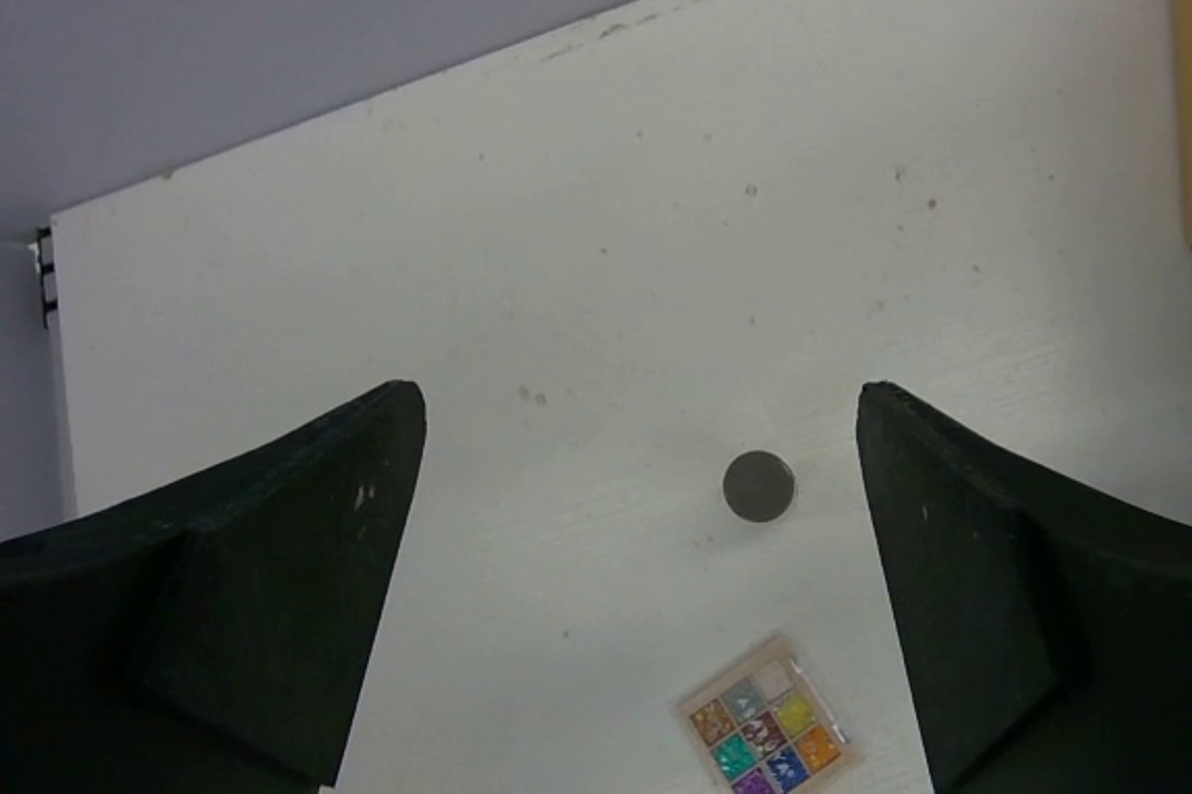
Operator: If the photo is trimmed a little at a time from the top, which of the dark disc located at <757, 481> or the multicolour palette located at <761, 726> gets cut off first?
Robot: the dark disc
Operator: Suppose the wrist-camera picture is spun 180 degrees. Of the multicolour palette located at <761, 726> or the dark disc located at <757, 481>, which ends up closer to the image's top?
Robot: the multicolour palette
